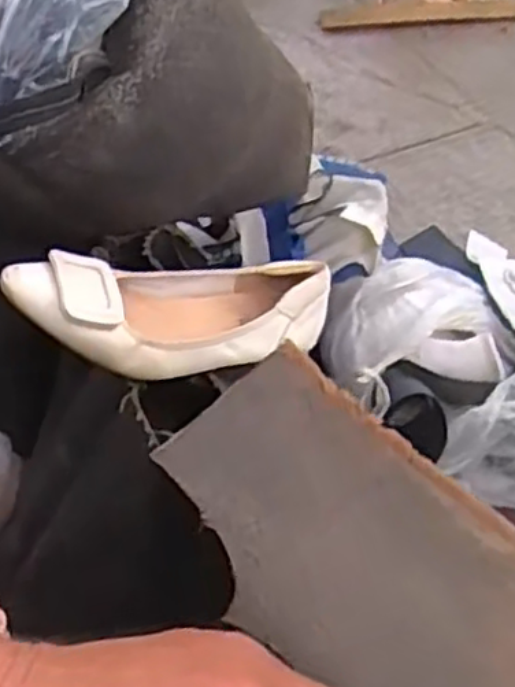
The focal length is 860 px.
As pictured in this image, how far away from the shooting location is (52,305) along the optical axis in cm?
52.2

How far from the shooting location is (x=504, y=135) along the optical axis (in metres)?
1.045

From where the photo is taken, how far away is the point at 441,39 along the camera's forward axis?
114.8 centimetres

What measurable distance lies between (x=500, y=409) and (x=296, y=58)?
2.136 ft

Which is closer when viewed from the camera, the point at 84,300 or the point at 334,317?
the point at 84,300

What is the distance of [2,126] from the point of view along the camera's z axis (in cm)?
44.4

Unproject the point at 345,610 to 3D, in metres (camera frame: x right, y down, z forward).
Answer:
(0.028, 0.086, 0.285)

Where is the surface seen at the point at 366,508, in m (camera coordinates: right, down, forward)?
(0.037, 0.056, 0.301)

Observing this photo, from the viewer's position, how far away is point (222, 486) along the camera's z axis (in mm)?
300

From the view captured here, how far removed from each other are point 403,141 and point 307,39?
229mm

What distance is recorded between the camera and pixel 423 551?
29.4cm

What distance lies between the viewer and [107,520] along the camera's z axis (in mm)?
569

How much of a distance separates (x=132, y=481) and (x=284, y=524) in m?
0.278

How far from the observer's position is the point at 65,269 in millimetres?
542

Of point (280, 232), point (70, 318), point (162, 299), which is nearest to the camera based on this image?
point (70, 318)

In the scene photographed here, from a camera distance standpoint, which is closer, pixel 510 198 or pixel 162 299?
pixel 162 299

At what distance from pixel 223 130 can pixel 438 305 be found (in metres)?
0.235

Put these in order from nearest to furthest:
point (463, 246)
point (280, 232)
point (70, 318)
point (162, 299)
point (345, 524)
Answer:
point (345, 524), point (70, 318), point (162, 299), point (280, 232), point (463, 246)

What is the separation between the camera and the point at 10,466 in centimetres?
74.0

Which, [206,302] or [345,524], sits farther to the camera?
[206,302]

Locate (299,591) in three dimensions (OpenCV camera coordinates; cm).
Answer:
(1.3, 8.1, 28.8)

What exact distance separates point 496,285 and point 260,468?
0.574 meters

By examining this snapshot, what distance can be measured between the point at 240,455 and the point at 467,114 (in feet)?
2.838
